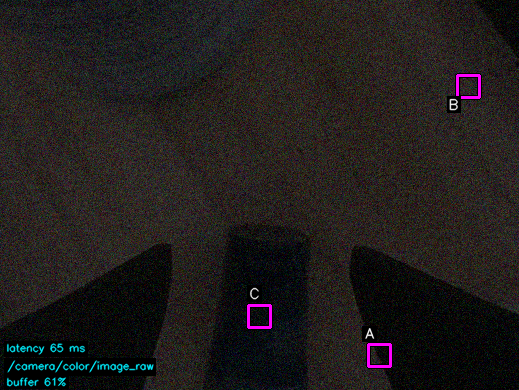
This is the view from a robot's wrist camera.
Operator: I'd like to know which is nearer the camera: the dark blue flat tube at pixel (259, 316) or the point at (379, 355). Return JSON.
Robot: {"result": "point at (379, 355)"}
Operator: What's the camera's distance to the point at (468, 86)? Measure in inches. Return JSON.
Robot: {"result_in": 5.5}
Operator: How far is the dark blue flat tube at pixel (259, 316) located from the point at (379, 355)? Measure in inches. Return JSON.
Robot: {"result_in": 1.4}
